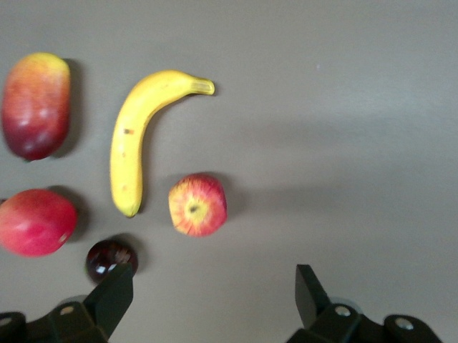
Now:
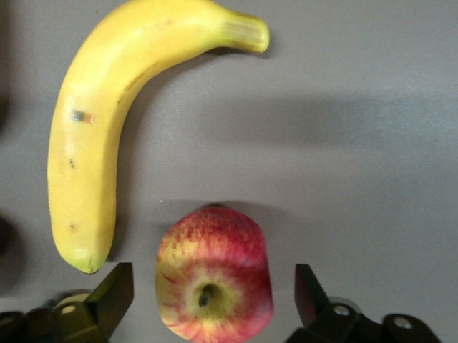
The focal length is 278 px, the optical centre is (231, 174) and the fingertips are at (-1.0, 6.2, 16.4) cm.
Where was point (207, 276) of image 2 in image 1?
[193, 198]
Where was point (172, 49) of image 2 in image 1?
[168, 96]
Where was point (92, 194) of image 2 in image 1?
[133, 169]
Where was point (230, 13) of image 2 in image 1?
[194, 78]
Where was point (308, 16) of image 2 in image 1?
[233, 74]
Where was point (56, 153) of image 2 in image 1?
[115, 150]
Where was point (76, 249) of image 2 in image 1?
[125, 200]
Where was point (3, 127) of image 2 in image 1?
[77, 143]
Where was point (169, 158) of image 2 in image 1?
[169, 151]
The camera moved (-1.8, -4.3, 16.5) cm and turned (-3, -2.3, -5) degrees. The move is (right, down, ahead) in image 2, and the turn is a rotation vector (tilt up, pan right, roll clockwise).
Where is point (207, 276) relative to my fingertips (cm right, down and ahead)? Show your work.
Match in image 1: (193, 198)
Lens distortion: small
Corrected for the turn = (193, 198) rotated by (3, 2.3, 5) degrees = (203, 180)
Shift in y = 180 − 276 = -96 px
Pixels from centre = 180 − 174 = 6 px
Depth = (focal length × move down − pixels from centre × move ahead) / shift = (278 × (-4.3) − 6 × 16.5) / (-96) = (-1195.4 − 99) / (-96) = -1294.4 / (-96) = 13.5 cm
Right of the camera = (x − centre x) × depth / focal length = (207 − 231) × 13.5 / 278 = -1.2 cm
Down from the camera = (y − centre y) × depth / focal length = (276 − 174) × 13.5 / 278 = 5.0 cm
Offset = (right, down, depth) − fingertips = (-1.2, 5.0, 13.5) − (-1.0, 6.2, 16.4) = (-0.2, -1.2, -2.9) cm
Is that point where the fingertips would close? maybe
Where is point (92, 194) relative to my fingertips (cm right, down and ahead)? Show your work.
Match in image 1: (133, 169)
Lens distortion: small
Corrected for the turn = (133, 169) rotated by (3, 2.3, 5) degrees = (147, 147)
Shift in x = 147 − 92 = 55 px
Pixels from centre = 147 − 231 = -84 px
Depth = (focal length × move right − pixels from centre × move ahead) / shift = (278 × (-1.8) − (-84) × 16.5) / 55 = (-500.4 − (-1386)) / 55 = 885.6 / 55 = 16.1 cm
Right of the camera = (x − centre x) × depth / focal length = (92 − 231) × 16.1 / 278 = -8.1 cm
Down from the camera = (y − centre y) × depth / focal length = (194 − 174) × 16.1 / 278 = 1.2 cm
Offset = (right, down, depth) − fingertips = (-8.1, 1.2, 16.1) − (-1.0, 6.2, 16.4) = (-7.1, -5.0, -0.3) cm
Is that point where the fingertips would close? no
